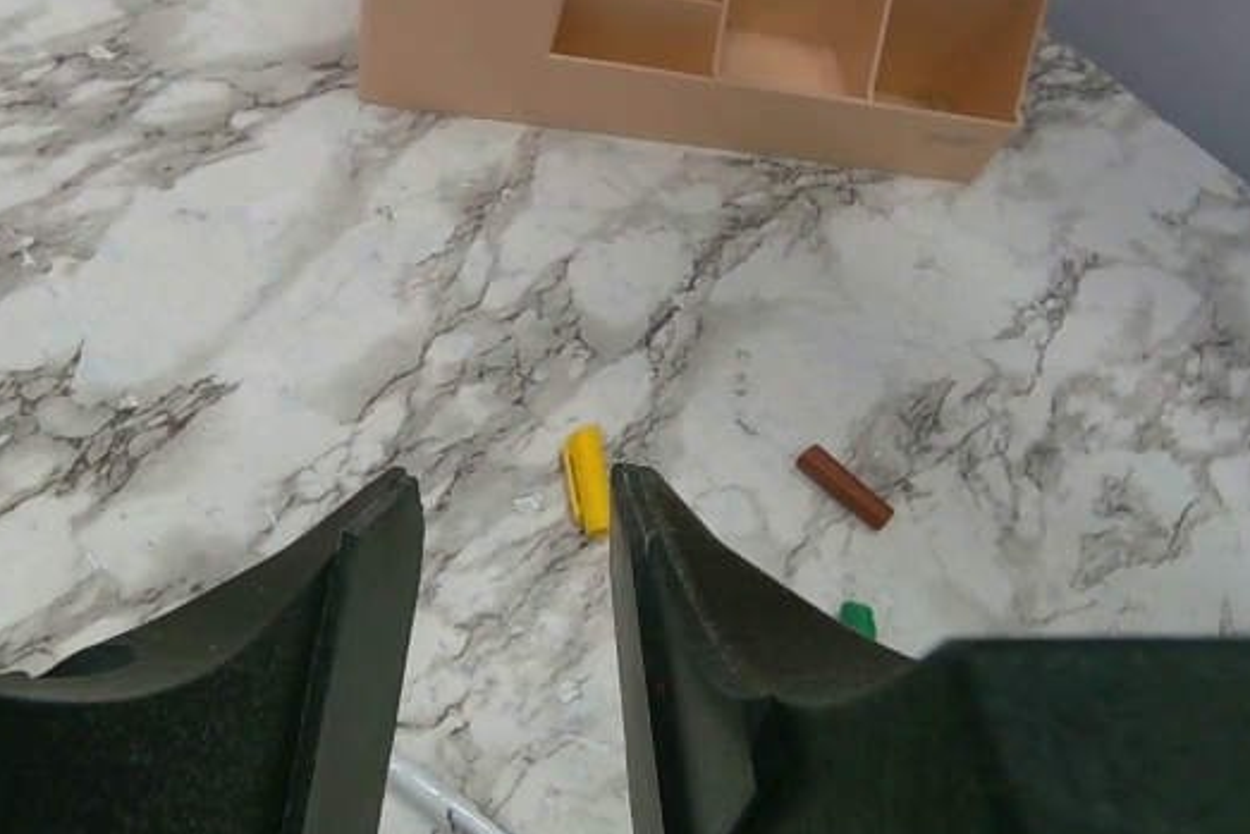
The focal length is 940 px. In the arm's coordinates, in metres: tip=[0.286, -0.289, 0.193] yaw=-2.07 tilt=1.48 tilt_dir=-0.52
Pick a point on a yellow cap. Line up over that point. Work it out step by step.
Yellow cap: pixel (584, 448)
Spot straight below the gripper: (419, 747)
Gap right in the image: about 0.052 m
Gap up in the image: about 0.107 m
Image right, in the arm's axes = (cos(yaw), sin(yaw)) = (cos(-2.07), sin(-2.07)) = (-0.479, -0.878)
Image up, in the arm's axes = (-sin(yaw), cos(yaw)) = (0.878, -0.479)
Move = gap right * image right + gap up * image up = 0.052 * (-0.479, -0.878) + 0.107 * (0.878, -0.479) = (0.069, -0.097) m
Goal = tip + move = (0.286, -0.289) + (0.069, -0.097) = (0.355, -0.386) m
Length of the move = sqrt(0.069^2 + (-0.097)^2) = 0.119 m
Lined up before moving (within 0.02 m)? 0.119 >= 0.02, so no
